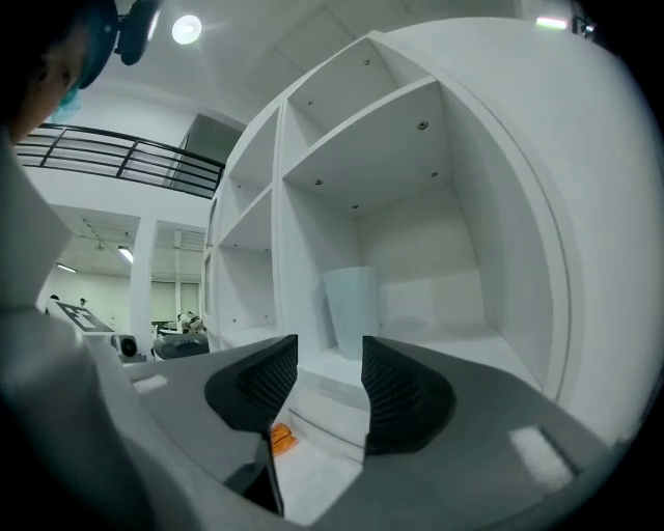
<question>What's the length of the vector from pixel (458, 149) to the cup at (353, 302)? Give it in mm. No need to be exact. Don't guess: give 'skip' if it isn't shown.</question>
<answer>255</answer>
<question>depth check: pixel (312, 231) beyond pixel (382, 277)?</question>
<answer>No</answer>
